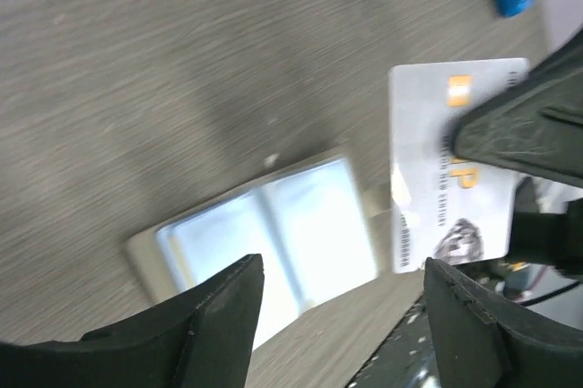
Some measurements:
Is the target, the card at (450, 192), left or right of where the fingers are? Looks like right.
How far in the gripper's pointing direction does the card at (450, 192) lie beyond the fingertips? 2.7 centimeters or so.
